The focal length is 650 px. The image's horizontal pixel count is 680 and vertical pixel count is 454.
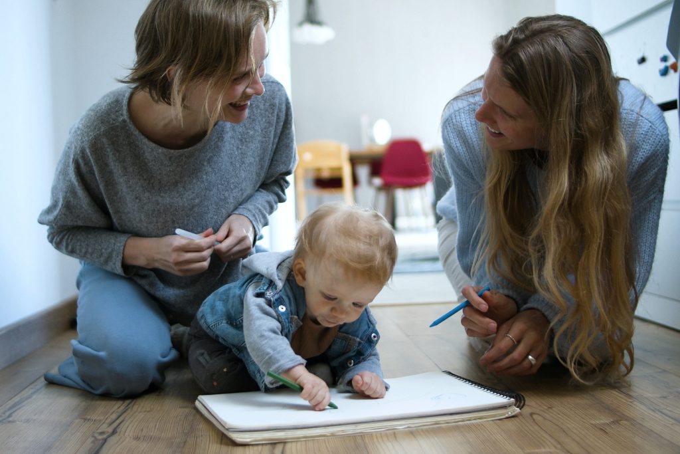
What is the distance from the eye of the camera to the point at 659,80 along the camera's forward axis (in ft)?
5.91

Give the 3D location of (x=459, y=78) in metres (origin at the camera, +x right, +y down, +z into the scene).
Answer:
(1.32, -1.64, 7.13)

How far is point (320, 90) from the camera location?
7.09 m

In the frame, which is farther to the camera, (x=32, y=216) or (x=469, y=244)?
(x=32, y=216)

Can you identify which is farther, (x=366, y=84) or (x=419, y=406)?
(x=366, y=84)

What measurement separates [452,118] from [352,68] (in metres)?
5.94

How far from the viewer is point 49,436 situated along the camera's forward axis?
1026mm

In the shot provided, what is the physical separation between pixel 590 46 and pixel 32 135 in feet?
4.72

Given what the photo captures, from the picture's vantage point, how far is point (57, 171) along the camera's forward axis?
53.7 inches

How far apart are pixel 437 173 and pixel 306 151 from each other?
4157mm

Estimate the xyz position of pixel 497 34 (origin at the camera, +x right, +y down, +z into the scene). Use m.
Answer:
(0.31, -0.38, 1.26)

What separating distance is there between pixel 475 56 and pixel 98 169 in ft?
21.1

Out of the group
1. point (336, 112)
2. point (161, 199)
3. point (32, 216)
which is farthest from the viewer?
point (336, 112)

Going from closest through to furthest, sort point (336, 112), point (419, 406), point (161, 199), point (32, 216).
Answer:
1. point (419, 406)
2. point (161, 199)
3. point (32, 216)
4. point (336, 112)

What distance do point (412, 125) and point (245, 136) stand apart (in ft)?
19.1

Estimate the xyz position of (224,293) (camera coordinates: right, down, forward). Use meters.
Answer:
(-0.22, 0.13, 1.23)

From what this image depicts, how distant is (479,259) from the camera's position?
1.36 m

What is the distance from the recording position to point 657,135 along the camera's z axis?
1176 millimetres

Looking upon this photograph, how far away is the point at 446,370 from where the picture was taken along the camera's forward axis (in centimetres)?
137

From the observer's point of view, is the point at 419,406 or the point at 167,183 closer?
the point at 419,406

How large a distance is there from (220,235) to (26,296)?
0.75m

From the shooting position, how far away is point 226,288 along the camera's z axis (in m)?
1.24

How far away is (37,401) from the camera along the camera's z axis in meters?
1.23
